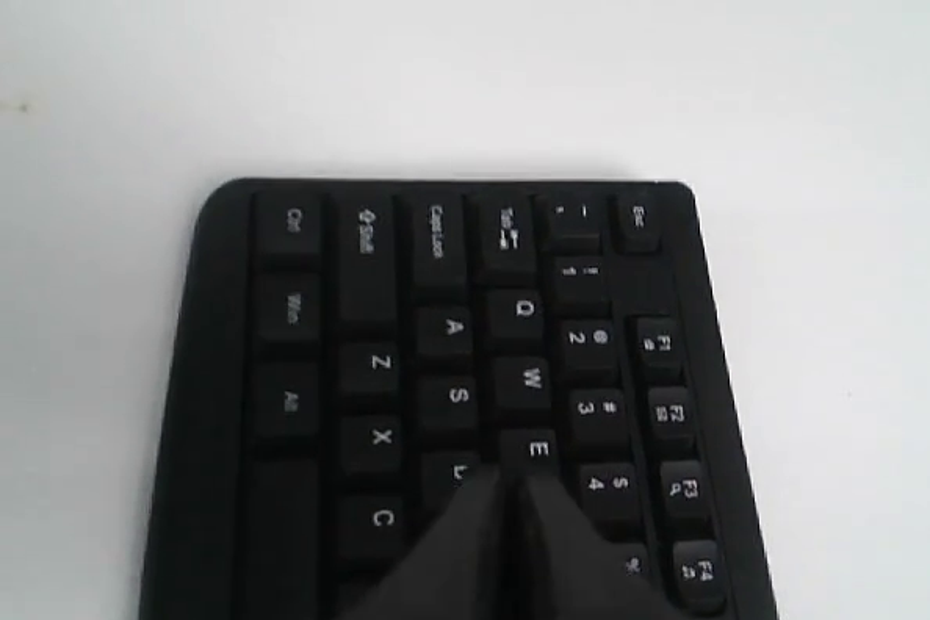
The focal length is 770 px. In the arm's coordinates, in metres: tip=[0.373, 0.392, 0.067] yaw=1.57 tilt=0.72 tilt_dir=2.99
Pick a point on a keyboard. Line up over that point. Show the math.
Keyboard: pixel (387, 337)
Going straight down, the gripper lands at: (455, 587)
Offset right in the picture ≈ -0.021 m
Offset up in the picture ≈ 0.059 m
Picture right, in the arm's axes = (cos(yaw), sin(yaw)) = (cos(1.57), sin(1.57)) = (0.001, 1.000)
Picture up, in the arm's axes = (-sin(yaw), cos(yaw)) = (-1.000, 0.001)
Move = offset right × picture right + offset up × picture up = -0.021 × (0.001, 1.000) + 0.059 × (-1.000, 0.001) = (-0.059, -0.021) m
Goal = tip + move = (0.373, 0.392) + (-0.059, -0.021) = (0.314, 0.371) m
Distance to move = √((-0.059)² + (-0.021)²) = 0.063 m
Already lined up (within 0.02 m)? 0.063 ≥ 0.02, so no
